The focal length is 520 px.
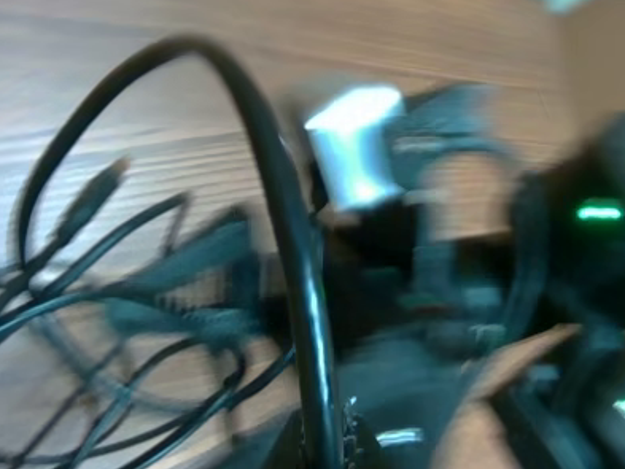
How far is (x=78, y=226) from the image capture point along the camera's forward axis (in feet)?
1.423

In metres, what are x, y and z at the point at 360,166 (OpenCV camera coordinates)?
(0.016, -0.022, 0.171)

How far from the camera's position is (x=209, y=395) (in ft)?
1.533

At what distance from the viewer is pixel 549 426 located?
0.197 m

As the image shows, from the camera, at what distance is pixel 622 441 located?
0.602 ft

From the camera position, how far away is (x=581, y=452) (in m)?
0.192

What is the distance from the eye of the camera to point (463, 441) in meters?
0.618

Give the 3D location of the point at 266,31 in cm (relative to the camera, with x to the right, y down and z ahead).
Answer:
(-4.8, -21.6, 55.9)

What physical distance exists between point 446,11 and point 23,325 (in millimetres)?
642

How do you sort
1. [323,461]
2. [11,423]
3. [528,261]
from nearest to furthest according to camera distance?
[323,461], [528,261], [11,423]

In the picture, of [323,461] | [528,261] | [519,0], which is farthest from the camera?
[519,0]

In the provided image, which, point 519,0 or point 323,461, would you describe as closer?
point 323,461

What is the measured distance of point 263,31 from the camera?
557 mm

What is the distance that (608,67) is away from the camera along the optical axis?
0.805 m

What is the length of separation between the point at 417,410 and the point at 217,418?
364 millimetres

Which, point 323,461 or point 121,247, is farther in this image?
point 121,247

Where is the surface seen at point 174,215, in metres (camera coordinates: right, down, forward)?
(-0.125, -0.017, 0.477)

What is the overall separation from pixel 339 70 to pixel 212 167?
20.5 cm

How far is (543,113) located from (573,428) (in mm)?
723

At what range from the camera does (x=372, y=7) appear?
64.7 centimetres

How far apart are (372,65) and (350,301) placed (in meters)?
0.510

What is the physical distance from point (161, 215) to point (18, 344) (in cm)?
15.2

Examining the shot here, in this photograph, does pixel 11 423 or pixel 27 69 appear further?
pixel 27 69
